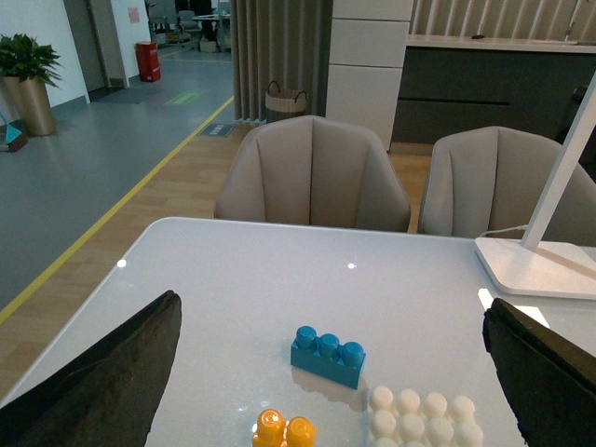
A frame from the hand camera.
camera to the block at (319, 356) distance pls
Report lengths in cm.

47.4 cm

